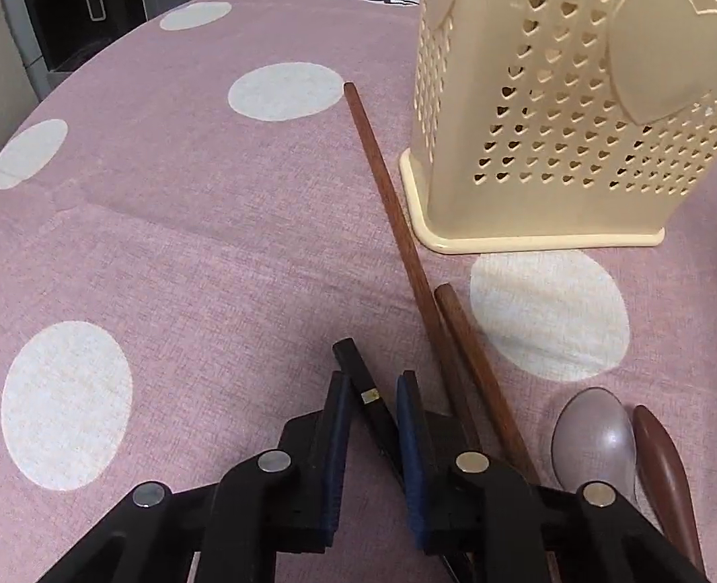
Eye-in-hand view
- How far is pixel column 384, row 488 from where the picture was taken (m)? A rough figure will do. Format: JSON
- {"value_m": 0.11}
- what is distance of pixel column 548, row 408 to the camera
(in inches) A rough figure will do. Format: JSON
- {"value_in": 5}
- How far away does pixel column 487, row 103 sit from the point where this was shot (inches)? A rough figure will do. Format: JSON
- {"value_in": 4}
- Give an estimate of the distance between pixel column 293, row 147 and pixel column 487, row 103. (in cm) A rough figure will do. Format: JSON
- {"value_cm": 11}
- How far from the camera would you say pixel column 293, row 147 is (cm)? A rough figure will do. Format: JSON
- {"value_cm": 19}
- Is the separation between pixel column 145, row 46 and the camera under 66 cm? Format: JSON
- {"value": true}
